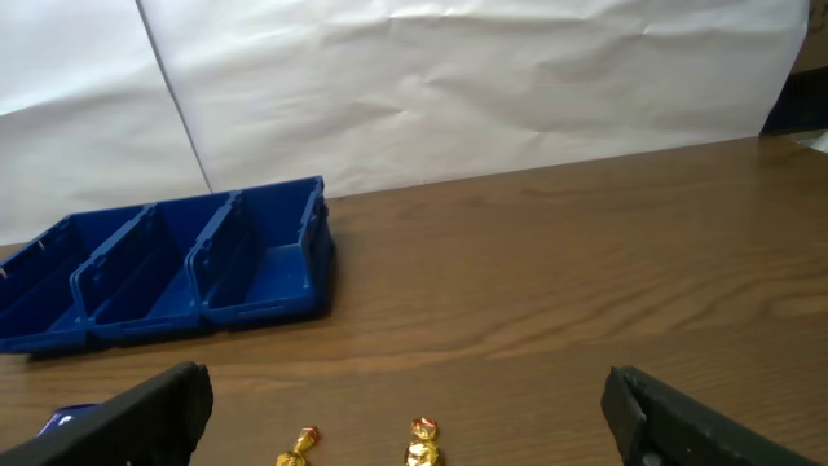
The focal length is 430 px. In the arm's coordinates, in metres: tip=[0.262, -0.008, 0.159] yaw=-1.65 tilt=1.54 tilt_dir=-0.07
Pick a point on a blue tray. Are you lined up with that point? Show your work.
Blue tray: at (168, 317)
Where the gripper would land if lowered vertically: below the picture
Offset right in the picture ~ -0.240 m
Offset up in the picture ~ 0.207 m
Picture right, in the arm's axes = (cos(yaw), sin(yaw)) = (cos(-1.65), sin(-1.65)) = (-0.079, -0.997)
Picture up, in the arm's axes = (-sin(yaw), cos(yaw)) = (0.997, -0.079)
Move = offset right * picture right + offset up * picture up = -0.240 * (-0.079, -0.997) + 0.207 * (0.997, -0.079) = (0.225, 0.223) m
Target = tip + move = (0.262, -0.008) + (0.225, 0.223) = (0.487, 0.215) m
Distance to move = sqrt(0.225**2 + 0.223**2) = 0.317 m
Lined up (within 0.02 m)? 0.317 >= 0.02, so no
